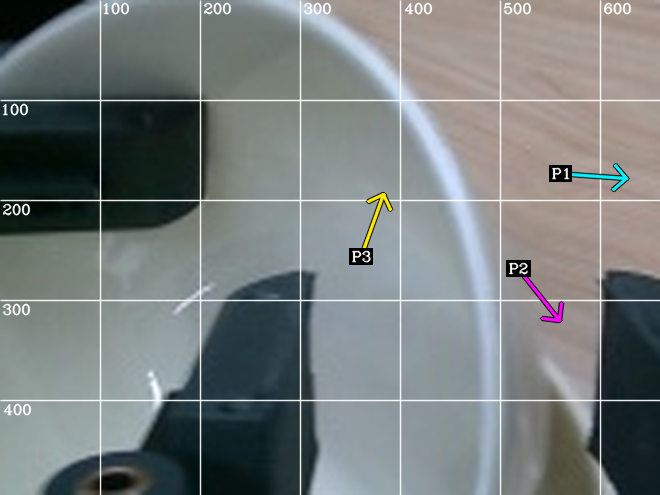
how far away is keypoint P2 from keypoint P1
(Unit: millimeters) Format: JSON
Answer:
{"answer_mm": 66}
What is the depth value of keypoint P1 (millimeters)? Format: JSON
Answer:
{"answer_mm": 300}
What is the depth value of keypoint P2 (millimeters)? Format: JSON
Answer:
{"answer_mm": 268}
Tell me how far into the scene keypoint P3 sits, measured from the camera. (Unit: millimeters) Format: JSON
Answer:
{"answer_mm": 142}
